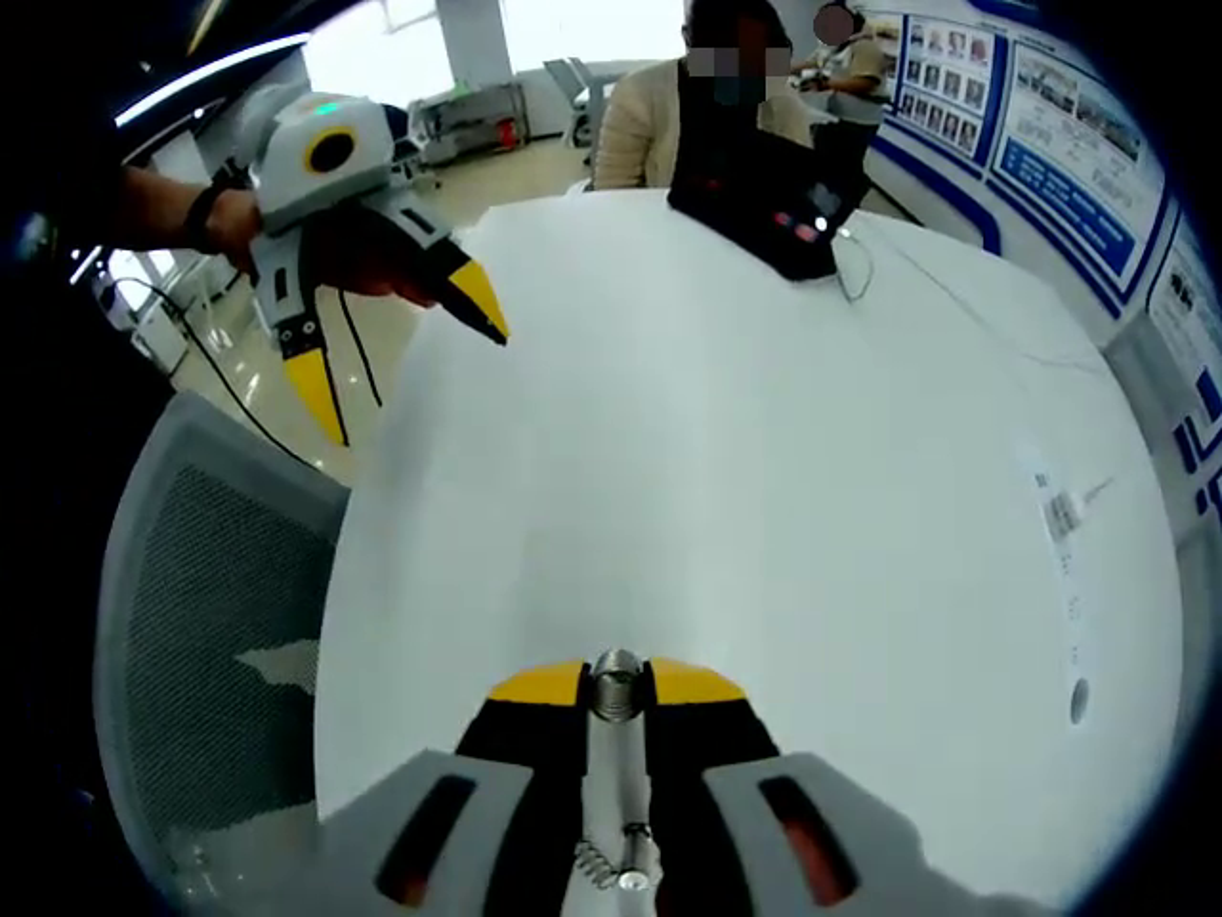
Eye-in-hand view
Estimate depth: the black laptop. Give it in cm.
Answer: 32.5 cm
